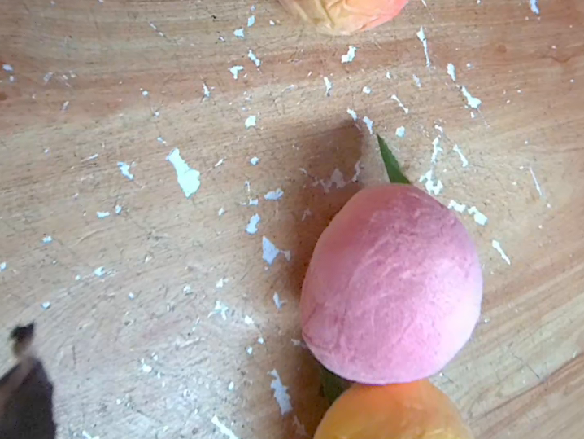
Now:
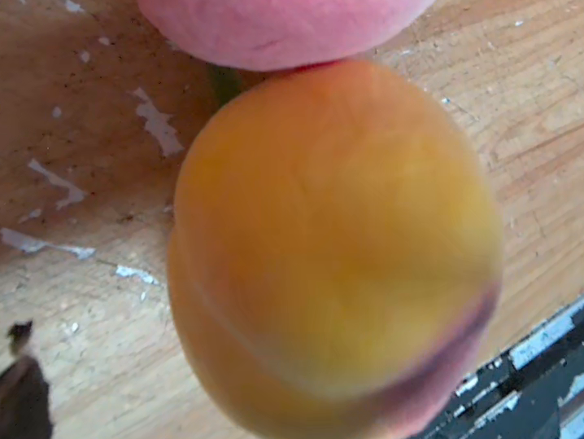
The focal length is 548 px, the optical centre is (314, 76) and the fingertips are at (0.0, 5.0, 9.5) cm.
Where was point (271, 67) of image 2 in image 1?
[371, 382]
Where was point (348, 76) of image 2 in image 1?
[412, 390]
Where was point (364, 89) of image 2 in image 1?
[422, 401]
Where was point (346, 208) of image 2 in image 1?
out of view
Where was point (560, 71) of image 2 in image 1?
[511, 352]
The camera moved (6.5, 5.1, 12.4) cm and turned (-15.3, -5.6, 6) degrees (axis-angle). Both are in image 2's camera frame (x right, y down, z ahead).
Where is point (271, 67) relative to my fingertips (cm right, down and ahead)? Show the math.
Same point in image 1: (371, 382)
Lens distortion: small
Without the rotation = (371, 382) rotated by (15.3, 5.6, -6) degrees = (439, 206)
Disparity in x = 439 − 271 = 168 px
Pixels from centre = 439 − 314 = 125 px
Depth = (focal length × move right − pixels from centre × move ahead) ÷ disparity = (548 × 6.5 − 125 × 12.4) ÷ 168 = (3562 − 1550) ÷ 168 = 2012 ÷ 168 = 12.0 cm
Right of the camera = (x − centre x) × depth ÷ focal length = (271 − 314) × 12.0 ÷ 548 = -0.9 cm
Down from the camera = (y − centre y) × depth ÷ focal length = (67 − 76) × 12.0 ÷ 548 = -0.2 cm
From the fingertips = (right, down, depth) − fingertips = (-0.9, -0.2, 12.0) − (0.0, 5.0, 9.5) = (-0.9, -5.2, 2.5) cm
Between the fingers? no
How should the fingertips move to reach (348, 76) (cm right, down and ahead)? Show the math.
Same point in image 1: (412, 390)
Lens distortion: small, but non-square pixels can throw off triangulation
Estimated depth ≈ 11.6 cm
Right of the camera = (x − centre x) × depth ÷ focal length = (348 − 314) × 11.6 ÷ 548 = 0.7 cm
Down from the camera = (y − centre y) × depth ÷ focal length = (76 − 76) × 11.6 ÷ 548 = 0.0 cm
From the fingertips = (right, down, depth) − fingertips = (0.7, 0.0, 11.6) − (0.0, 5.0, 9.5) = (0.7, -5.0, 2.1) cm
Between the fingers? no
